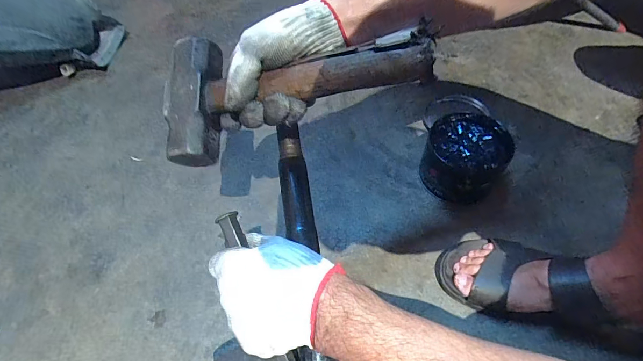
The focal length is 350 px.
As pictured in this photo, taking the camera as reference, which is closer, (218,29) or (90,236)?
(90,236)

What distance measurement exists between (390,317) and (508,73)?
74.1 cm

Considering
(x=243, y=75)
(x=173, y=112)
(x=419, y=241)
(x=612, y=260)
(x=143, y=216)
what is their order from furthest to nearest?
(x=143, y=216), (x=419, y=241), (x=612, y=260), (x=173, y=112), (x=243, y=75)

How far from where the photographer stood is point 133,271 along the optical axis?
0.55 metres

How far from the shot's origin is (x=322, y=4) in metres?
0.29

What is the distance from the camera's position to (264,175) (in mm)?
645

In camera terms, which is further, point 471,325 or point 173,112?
point 471,325

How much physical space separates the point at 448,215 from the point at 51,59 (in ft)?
3.07

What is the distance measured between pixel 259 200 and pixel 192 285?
176 millimetres

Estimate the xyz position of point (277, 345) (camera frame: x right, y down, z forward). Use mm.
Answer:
(-36, 136, 287)

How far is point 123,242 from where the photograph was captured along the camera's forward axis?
1.910 ft

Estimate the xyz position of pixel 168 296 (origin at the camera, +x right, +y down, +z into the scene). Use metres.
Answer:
(-0.229, 0.173, 0.522)

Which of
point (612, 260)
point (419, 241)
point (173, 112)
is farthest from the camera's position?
point (419, 241)

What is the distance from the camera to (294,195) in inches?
14.15

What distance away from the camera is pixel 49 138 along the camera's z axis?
74.9 centimetres

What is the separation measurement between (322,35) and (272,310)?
235mm

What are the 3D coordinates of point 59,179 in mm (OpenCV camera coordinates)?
(-506, -2, 675)

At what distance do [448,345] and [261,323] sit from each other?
147mm

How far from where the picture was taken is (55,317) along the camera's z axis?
51.5 cm

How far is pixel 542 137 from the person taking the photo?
2.144 ft

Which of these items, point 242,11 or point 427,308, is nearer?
point 427,308

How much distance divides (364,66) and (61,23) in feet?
2.87

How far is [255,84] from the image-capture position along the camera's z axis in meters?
0.30
